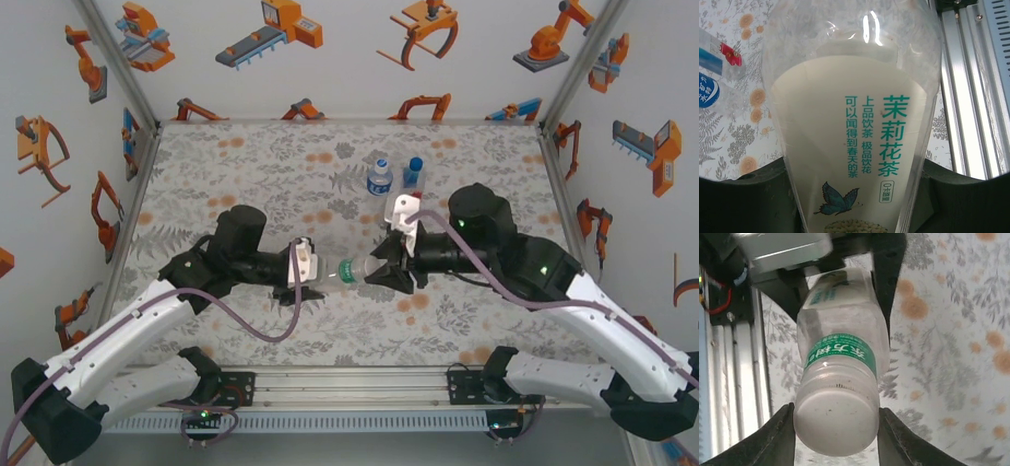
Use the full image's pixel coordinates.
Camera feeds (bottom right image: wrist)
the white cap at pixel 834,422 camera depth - 14 cm.
